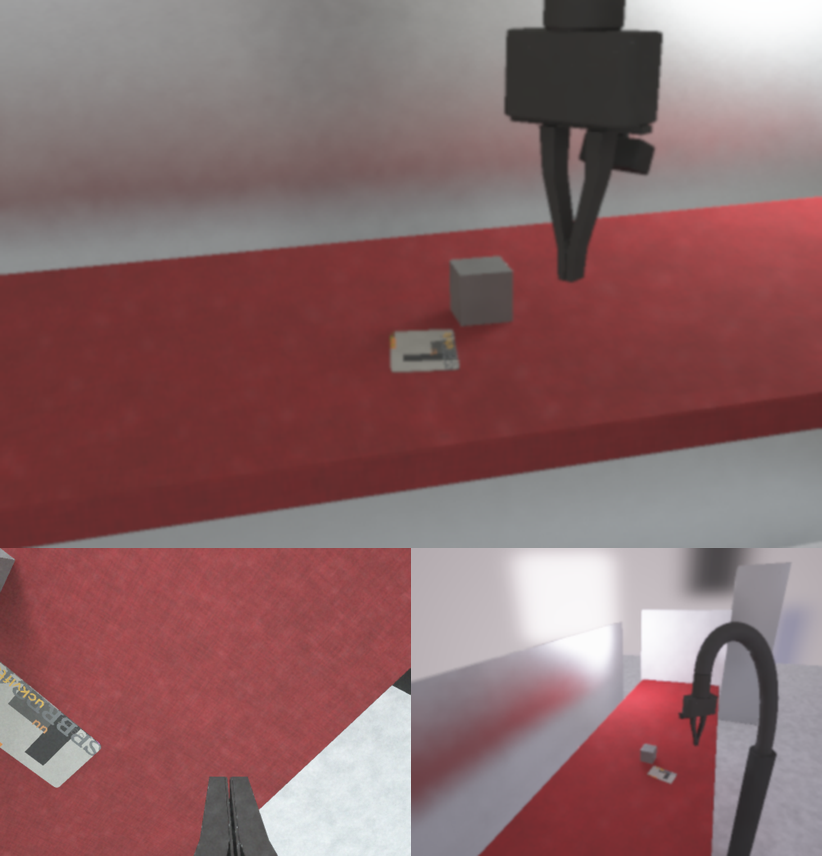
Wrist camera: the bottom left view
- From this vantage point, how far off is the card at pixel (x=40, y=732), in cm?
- 17.4cm
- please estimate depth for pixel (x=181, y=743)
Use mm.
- 175mm
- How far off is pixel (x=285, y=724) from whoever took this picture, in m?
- 0.166m
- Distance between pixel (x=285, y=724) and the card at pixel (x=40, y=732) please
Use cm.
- 16.0cm
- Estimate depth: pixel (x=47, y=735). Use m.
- 0.175m
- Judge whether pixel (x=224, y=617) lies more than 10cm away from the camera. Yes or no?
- yes
